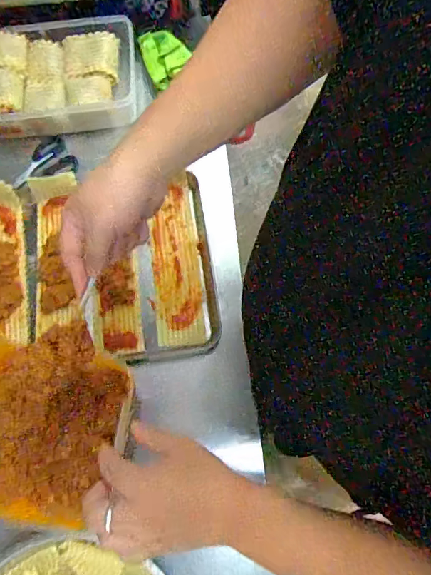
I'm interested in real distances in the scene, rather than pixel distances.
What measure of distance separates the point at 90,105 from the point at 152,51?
147 millimetres

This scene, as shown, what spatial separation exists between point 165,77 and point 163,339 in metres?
0.433

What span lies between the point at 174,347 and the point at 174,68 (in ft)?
1.503

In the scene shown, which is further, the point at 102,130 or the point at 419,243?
the point at 102,130

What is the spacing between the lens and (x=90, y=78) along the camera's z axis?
701 mm

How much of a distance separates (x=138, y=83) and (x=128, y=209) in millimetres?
402

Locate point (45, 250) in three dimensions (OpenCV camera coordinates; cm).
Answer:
(-25.8, -5.5, 64.1)

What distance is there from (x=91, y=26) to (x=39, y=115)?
173 mm

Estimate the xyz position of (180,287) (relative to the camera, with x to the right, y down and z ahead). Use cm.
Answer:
(-5.4, 0.2, 64.0)

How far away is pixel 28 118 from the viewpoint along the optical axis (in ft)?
2.197

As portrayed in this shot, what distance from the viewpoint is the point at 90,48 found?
70.4 centimetres

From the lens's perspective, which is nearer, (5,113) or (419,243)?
(419,243)

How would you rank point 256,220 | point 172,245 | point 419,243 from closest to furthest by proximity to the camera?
point 419,243 < point 256,220 < point 172,245

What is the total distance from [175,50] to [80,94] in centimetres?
17.1

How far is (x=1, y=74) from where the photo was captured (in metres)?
0.677

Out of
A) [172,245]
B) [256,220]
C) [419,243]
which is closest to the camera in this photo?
[419,243]

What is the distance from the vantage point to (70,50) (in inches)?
27.67

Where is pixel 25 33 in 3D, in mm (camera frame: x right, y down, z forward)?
(-304, -401, 693)

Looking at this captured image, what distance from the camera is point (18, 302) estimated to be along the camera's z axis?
2.041ft

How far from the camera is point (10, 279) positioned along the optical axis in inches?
24.77

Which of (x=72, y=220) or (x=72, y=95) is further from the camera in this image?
(x=72, y=95)

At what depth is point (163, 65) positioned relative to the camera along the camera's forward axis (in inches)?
28.15

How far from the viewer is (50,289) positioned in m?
0.620
